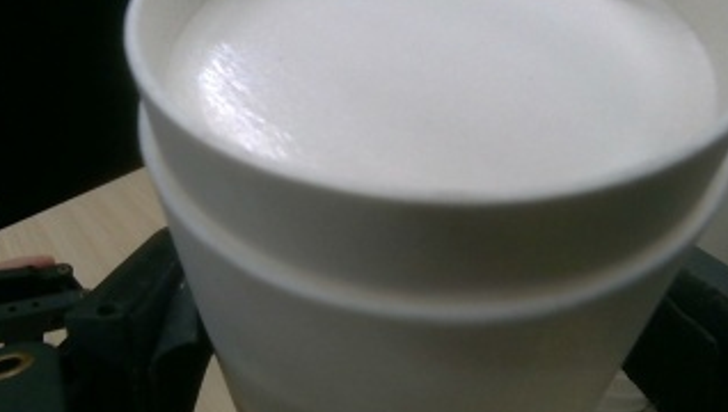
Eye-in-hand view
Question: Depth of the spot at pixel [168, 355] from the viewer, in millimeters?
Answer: I'd estimate 69 mm.

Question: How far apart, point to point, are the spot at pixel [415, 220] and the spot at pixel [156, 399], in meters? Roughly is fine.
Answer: About 0.05 m apart.

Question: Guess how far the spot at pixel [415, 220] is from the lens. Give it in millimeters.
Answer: Roughly 39 mm from the viewpoint.

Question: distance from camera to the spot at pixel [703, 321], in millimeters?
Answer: That's 71 mm.

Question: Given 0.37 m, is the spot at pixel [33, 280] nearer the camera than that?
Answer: yes

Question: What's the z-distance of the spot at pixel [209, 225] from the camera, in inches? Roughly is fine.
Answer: 2 in from the camera.

